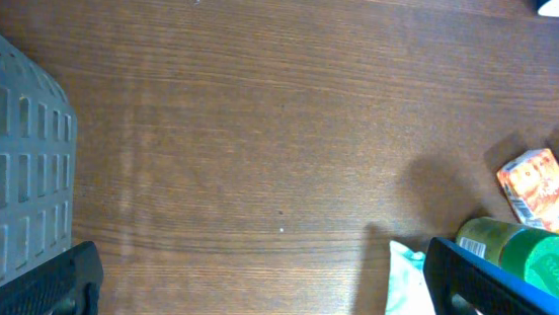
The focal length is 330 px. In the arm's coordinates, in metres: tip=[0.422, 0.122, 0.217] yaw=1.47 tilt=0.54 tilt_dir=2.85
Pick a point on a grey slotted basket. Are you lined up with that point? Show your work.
Grey slotted basket: pixel (1, 162)
Going straight down, the gripper lands at: (236, 193)
Error right in the image ~ -0.133 m
Error up in the image ~ 0.027 m
Image right, in the arm's axes = (cos(yaw), sin(yaw)) = (cos(1.47), sin(1.47)) = (0.101, 0.995)
Image up, in the arm's axes = (-sin(yaw), cos(yaw)) = (-0.995, 0.101)
Move = error right * image right + error up * image up = -0.133 * (0.101, 0.995) + 0.027 * (-0.995, 0.101) = (-0.040, -0.130) m
New position = tip + move = (0.422, 0.122) + (-0.040, -0.130) = (0.382, -0.008) m
Distance to move = sqrt((-0.040)**2 + (-0.130)**2) = 0.136 m
Lined up (within 0.02 m)? 0.136 >= 0.02, so no
